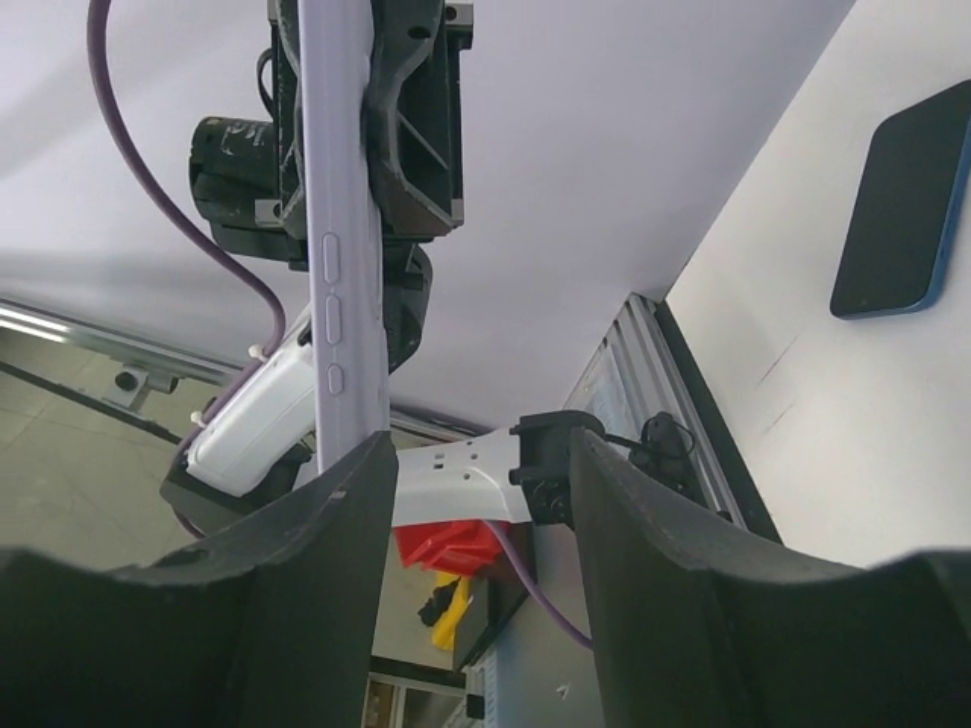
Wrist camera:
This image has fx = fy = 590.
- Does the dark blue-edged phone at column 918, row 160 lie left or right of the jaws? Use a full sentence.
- From the hand's current position, the dark blue-edged phone at column 918, row 160 is to the right.
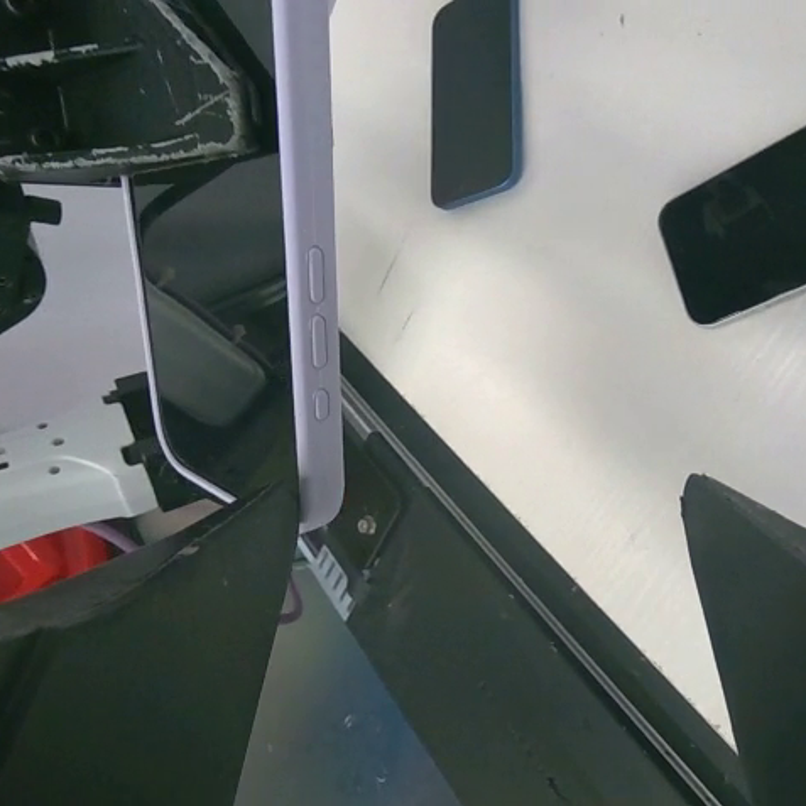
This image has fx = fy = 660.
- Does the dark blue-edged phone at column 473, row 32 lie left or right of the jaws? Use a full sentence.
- From the hand's current position, the dark blue-edged phone at column 473, row 32 is to the left.
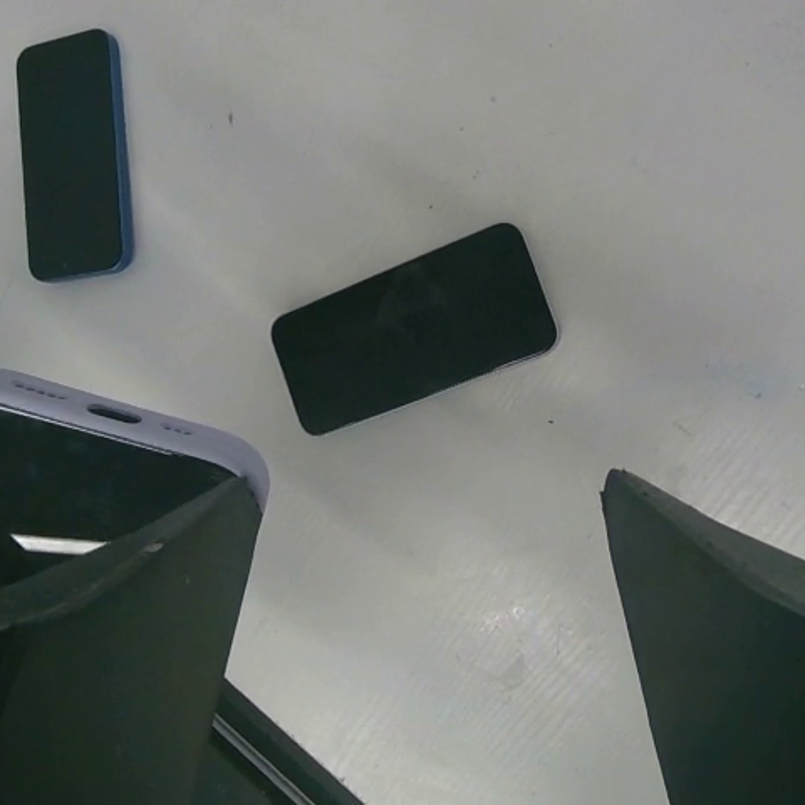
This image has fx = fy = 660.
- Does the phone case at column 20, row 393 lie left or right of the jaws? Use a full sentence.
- From the hand's current position, the phone case at column 20, row 393 is to the left.
